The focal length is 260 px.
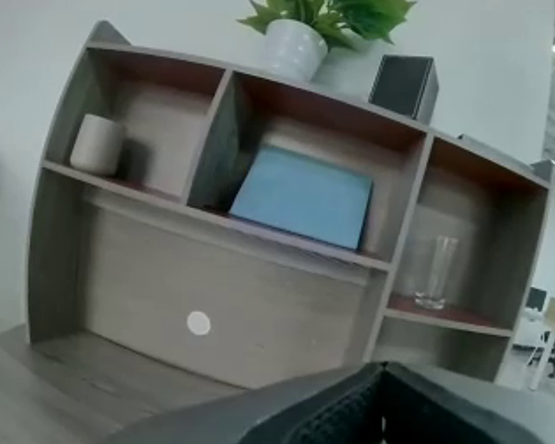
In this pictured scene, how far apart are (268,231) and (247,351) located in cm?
28.8

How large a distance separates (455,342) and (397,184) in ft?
1.204

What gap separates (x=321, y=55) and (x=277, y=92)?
101 millimetres

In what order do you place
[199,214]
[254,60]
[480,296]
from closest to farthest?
[199,214] < [480,296] < [254,60]

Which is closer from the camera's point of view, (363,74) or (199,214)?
(199,214)

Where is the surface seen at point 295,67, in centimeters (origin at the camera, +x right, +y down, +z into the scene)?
(1.4, -23.7, 39.0)

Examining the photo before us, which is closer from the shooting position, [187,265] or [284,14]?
[284,14]

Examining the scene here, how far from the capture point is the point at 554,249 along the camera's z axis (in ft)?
7.897

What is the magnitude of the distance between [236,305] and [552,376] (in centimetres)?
384.2

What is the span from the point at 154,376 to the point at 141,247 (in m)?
0.247

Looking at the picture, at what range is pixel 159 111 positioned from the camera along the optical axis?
1.792ft

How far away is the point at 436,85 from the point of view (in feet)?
1.221

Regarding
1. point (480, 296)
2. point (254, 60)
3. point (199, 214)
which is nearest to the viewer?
point (199, 214)

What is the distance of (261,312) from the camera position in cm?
51.3

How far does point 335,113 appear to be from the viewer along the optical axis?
0.402 meters

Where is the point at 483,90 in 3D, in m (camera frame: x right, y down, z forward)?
(0.420, -0.305, 0.427)

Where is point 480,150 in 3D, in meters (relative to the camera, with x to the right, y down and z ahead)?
(0.296, -0.117, 0.315)

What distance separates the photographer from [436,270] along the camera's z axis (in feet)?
1.309

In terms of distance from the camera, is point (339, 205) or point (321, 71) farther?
point (321, 71)

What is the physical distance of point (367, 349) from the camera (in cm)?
34.9

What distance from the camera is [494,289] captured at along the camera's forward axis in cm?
38.2

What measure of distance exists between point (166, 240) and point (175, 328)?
0.578 feet

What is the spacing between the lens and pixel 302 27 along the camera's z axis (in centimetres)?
36.9
